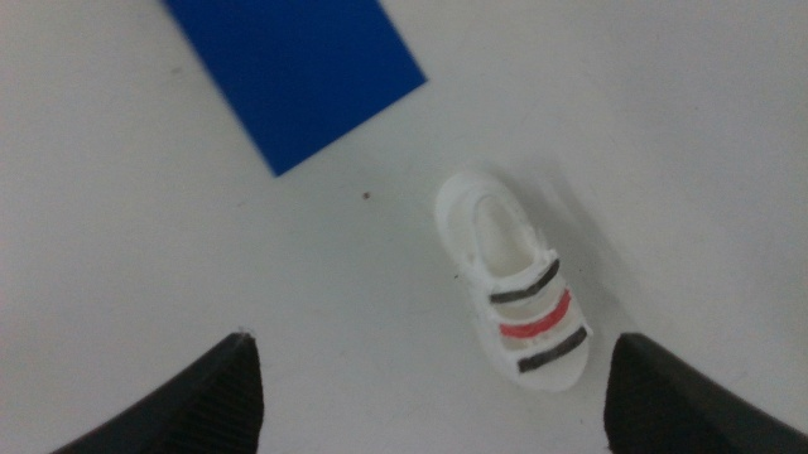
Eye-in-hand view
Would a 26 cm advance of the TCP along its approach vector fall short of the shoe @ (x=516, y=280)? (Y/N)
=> N
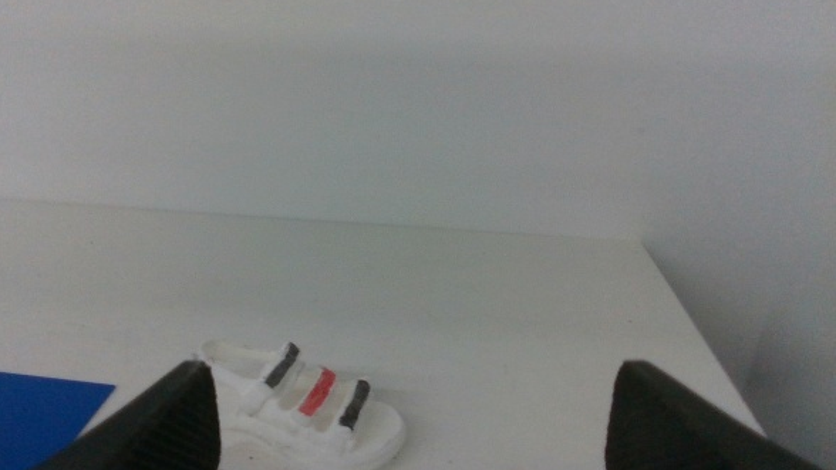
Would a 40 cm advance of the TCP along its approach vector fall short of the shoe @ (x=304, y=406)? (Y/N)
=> N
